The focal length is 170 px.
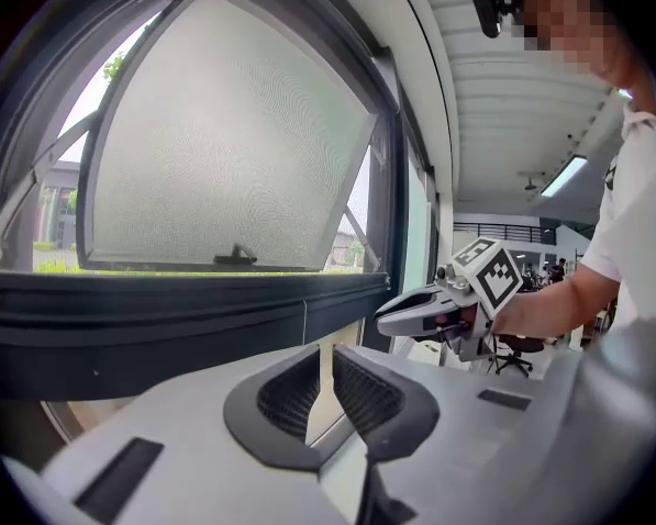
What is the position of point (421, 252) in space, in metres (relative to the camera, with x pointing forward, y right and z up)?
(1.761, 1.072, 0.123)

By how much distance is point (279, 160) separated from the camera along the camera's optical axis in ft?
1.48

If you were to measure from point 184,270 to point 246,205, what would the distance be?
0.804 feet

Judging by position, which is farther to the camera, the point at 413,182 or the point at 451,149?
the point at 451,149

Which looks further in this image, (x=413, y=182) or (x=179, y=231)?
(x=413, y=182)

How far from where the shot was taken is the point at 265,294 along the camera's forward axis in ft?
0.66

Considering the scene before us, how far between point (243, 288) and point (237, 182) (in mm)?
357

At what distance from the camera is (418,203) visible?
1.41 m

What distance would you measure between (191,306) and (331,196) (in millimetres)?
644

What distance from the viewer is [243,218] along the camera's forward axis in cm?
44.5

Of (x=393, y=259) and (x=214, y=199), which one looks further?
(x=393, y=259)

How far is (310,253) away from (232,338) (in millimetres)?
538

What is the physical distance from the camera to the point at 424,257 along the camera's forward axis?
194.9 cm

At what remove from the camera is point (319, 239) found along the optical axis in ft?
2.31

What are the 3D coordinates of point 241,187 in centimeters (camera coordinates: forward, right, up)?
(40.5, -23.9, 20.9)

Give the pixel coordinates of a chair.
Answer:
(511,355)

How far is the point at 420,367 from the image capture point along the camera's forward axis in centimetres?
6.5

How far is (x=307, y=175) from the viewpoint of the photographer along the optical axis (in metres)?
0.54
